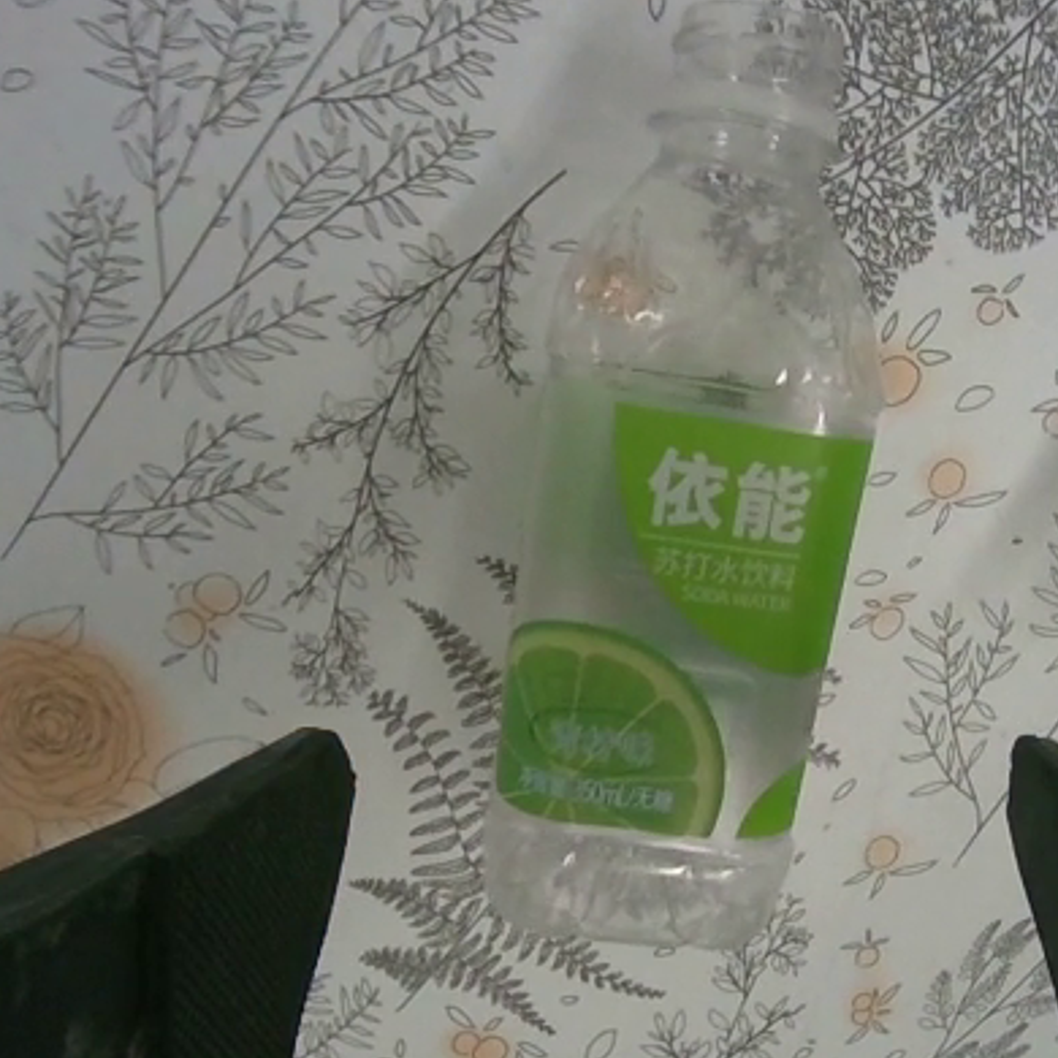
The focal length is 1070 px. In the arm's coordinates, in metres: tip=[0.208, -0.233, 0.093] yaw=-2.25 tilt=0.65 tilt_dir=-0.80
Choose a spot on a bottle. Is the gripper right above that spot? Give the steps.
Bottle: at (676, 565)
Where the gripper would land: (660, 696)
Error right in the image ≈ 0.002 m
Error up in the image ≈ 0.022 m
Image right, in the arm's axes = (cos(yaw), sin(yaw)) = (cos(-2.25), sin(-2.25)) = (-0.628, -0.778)
Image up, in the arm's axes = (-sin(yaw), cos(yaw)) = (0.778, -0.628)
Move = error right × image right + error up × image up = 0.002 × (-0.628, -0.778) + 0.022 × (0.778, -0.628) = (0.016, -0.015) m
Goal = tip + move = (0.208, -0.233) + (0.016, -0.015) = (0.224, -0.248) m
Length of the move = √(0.016² + (-0.015)²) = 0.022 m
Lined up (within 0.02 m)? 0.022 ≥ 0.02, so no
